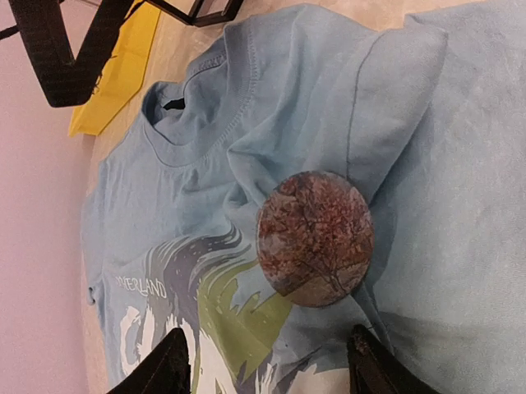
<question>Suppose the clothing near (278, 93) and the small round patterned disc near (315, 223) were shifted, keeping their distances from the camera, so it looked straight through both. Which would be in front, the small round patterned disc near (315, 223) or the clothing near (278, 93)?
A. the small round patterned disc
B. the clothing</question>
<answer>A</answer>
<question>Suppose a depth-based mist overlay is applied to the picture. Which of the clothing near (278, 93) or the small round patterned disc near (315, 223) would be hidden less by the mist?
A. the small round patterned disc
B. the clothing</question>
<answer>A</answer>
